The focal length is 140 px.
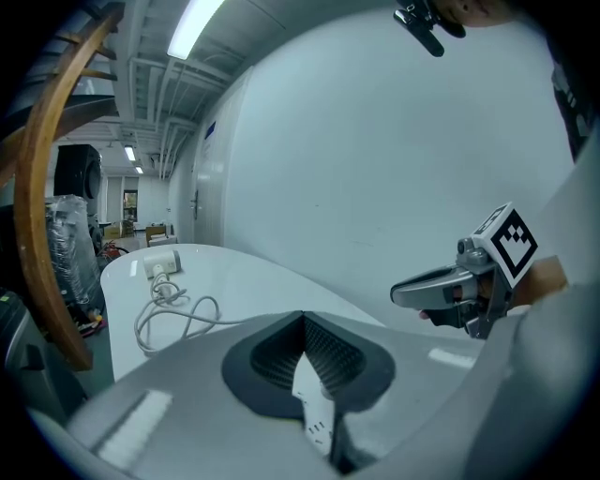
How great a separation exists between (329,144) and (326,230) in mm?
272

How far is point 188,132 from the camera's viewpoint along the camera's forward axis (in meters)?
1.49

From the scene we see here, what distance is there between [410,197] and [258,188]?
577 millimetres

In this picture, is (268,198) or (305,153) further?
(268,198)

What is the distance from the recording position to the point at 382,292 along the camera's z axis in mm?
339

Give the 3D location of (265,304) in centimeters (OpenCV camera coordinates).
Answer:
(-8.9, 15.3, 32.0)

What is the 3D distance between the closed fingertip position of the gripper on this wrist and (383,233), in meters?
0.30

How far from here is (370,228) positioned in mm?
350

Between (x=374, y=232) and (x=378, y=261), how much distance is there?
0.252ft

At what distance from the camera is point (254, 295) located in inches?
13.60

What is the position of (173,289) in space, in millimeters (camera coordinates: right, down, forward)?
(-338, 128, 287)

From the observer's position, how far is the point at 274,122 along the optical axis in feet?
1.71

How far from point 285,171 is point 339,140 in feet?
0.75

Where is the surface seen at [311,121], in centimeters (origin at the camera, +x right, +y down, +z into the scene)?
(3.2, -42.5, 41.5)

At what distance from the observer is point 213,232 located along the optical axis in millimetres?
989

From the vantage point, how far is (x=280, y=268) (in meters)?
0.54

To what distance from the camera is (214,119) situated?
97.9 centimetres

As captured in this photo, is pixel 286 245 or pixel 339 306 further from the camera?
pixel 286 245

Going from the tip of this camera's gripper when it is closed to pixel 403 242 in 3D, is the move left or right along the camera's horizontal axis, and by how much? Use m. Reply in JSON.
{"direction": "right", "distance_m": 0.238}

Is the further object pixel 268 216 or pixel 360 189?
pixel 268 216

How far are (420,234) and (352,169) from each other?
248mm

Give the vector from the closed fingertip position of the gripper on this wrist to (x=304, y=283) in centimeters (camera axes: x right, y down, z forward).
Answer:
(-0.3, 8.4, 33.5)

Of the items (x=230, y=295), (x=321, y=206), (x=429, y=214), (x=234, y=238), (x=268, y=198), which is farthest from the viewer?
(x=234, y=238)

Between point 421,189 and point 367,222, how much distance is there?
15.8cm

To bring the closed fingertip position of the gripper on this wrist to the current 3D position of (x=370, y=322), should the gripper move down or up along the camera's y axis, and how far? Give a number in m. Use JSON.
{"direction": "down", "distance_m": 0.139}

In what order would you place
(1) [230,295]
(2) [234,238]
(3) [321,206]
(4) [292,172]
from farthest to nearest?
(2) [234,238]
(4) [292,172]
(3) [321,206]
(1) [230,295]

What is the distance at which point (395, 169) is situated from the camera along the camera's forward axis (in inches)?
11.66
